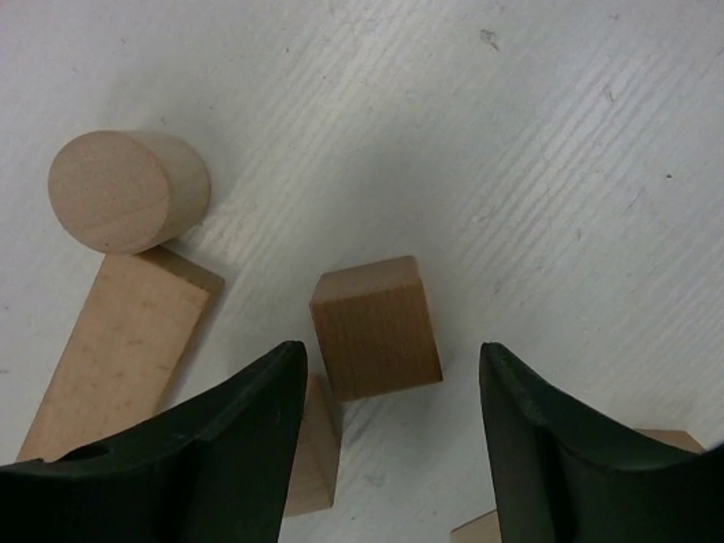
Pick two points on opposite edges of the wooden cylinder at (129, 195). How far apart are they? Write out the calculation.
True span: about 3.0 cm
Edge pixels: (129, 131), (129, 253)
Apparent span = 253 - 131 = 122 px
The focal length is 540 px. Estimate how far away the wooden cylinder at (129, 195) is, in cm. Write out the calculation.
Depth = focal length * true span / apparent span = 540 * 3.0 / 122 = 13.3 cm
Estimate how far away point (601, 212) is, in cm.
17.4
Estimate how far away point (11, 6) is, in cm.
14.7
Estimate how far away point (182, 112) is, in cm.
15.7
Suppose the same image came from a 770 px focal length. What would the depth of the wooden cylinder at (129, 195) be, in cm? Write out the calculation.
Depth = focal length * true span / apparent span = 770 * 3.0 / 122 = 18.9 cm
